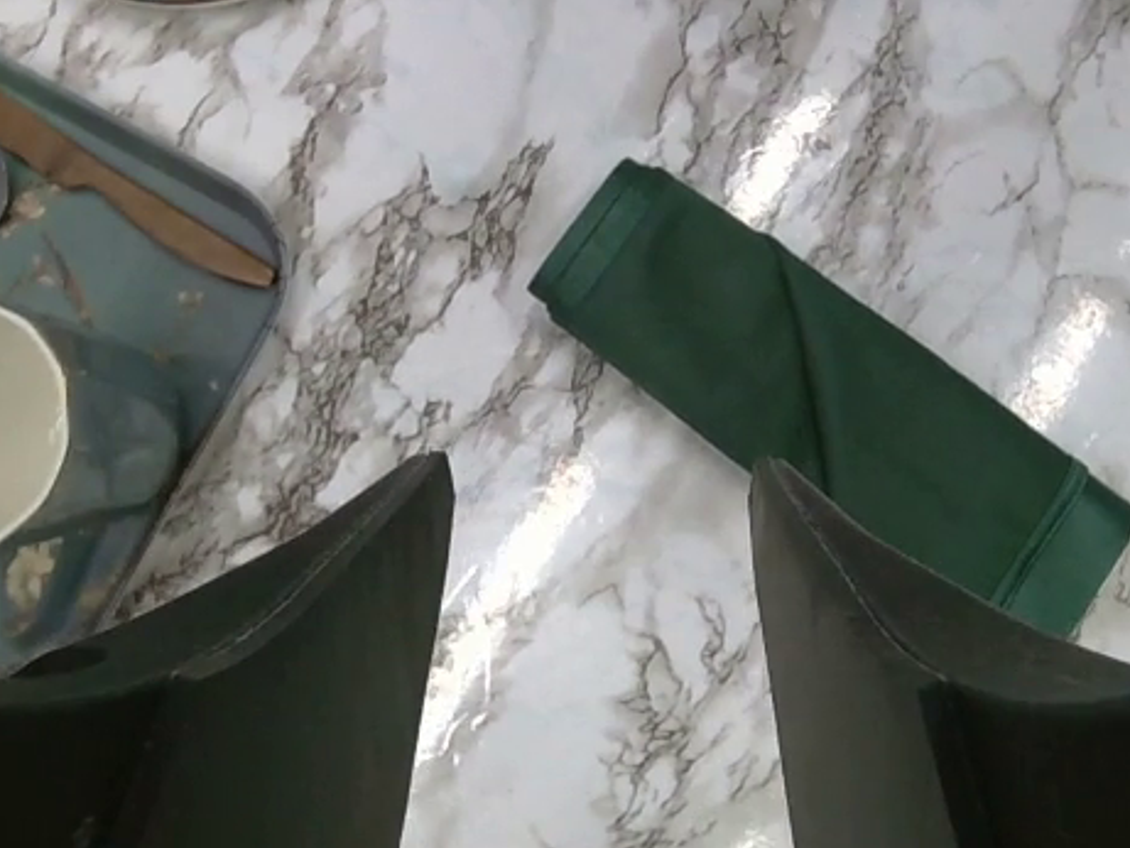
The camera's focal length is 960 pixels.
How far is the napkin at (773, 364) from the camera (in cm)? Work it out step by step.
True span: about 24.8 cm
Opposite edges: (574, 223), (1094, 592)
Span in the image = sqrt((1094 - 574)^2 + (592 - 223)^2) = 638 px
Distance from the camera = focal length * true span / span in the image = 960 * 24.8 / 638 = 37.3 cm
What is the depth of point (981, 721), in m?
0.051
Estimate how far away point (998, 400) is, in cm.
38.7
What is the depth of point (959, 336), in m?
0.405
